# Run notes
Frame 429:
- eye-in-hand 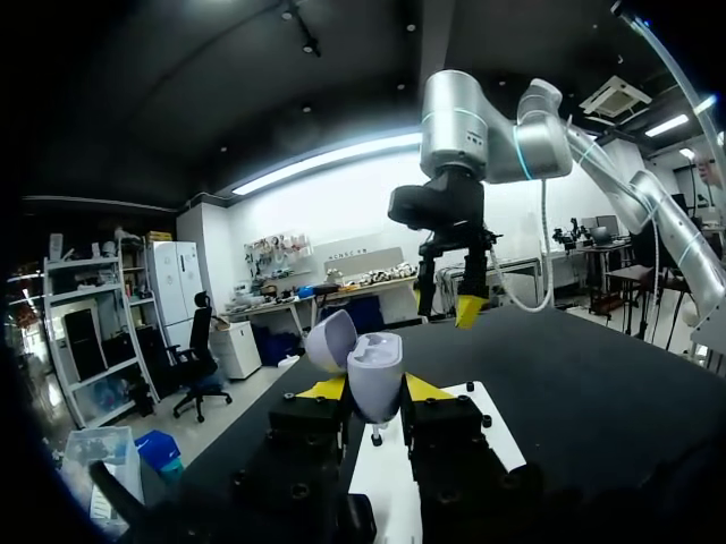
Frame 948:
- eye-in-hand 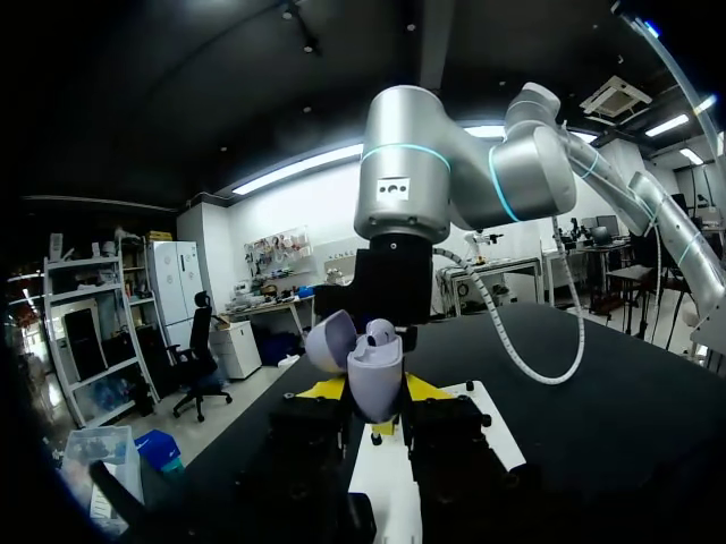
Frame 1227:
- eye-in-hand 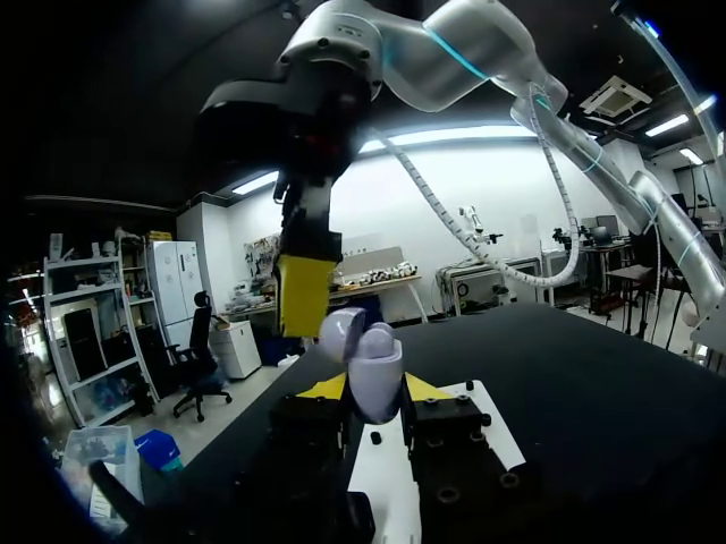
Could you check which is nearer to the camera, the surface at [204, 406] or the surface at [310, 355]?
the surface at [310, 355]
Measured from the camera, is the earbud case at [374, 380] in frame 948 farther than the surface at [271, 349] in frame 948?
no
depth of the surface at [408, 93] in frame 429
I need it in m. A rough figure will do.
2.4m
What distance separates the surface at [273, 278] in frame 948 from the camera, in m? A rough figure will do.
3.3m
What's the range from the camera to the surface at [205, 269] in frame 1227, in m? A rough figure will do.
2.8m
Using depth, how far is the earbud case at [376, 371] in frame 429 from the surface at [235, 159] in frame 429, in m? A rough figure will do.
4.0m
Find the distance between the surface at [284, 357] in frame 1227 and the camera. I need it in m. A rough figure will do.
2.6m
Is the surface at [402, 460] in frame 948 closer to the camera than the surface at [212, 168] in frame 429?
yes
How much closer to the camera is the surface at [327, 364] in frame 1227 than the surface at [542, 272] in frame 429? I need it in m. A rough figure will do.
2.0m
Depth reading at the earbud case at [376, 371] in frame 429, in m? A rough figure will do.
0.1m
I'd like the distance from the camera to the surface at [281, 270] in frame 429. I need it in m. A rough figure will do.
3.3m
